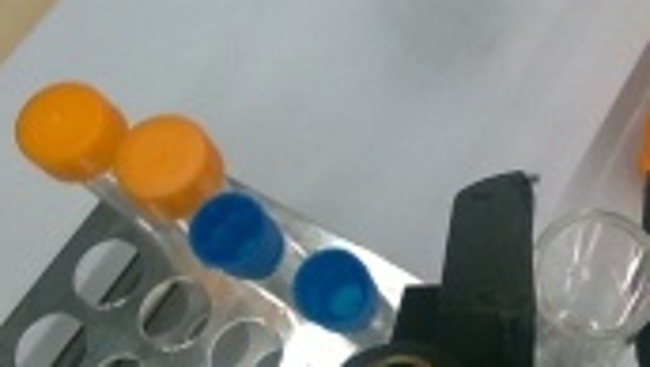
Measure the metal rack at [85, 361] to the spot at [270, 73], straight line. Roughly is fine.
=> roughly 15 cm
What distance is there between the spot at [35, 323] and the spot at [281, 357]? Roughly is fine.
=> roughly 7 cm
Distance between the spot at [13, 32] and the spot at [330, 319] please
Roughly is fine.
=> roughly 30 cm
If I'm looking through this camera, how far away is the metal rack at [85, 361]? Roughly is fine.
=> roughly 23 cm
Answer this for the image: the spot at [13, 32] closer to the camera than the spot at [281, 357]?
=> nope
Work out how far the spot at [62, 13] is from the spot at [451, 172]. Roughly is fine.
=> roughly 19 cm
